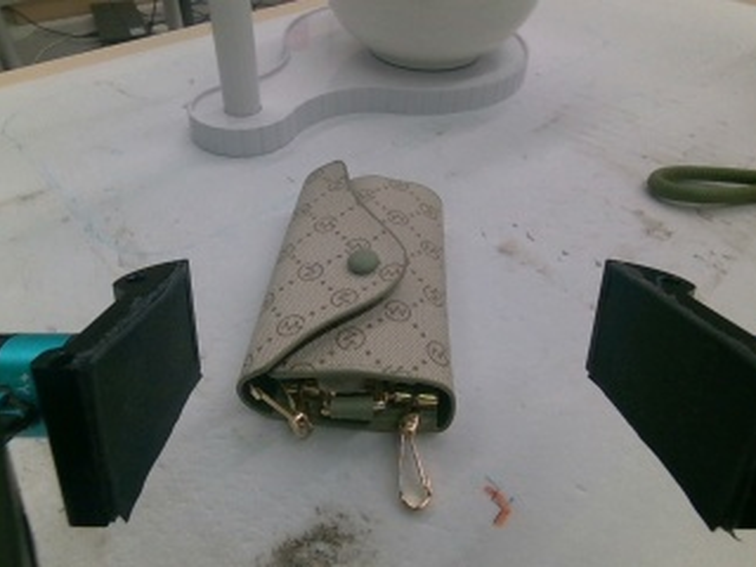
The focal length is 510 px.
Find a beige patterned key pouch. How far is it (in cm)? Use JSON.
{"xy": [348, 365], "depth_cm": 14.7}
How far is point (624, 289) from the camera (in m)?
0.093
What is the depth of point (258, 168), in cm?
26.2
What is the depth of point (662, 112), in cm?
32.5
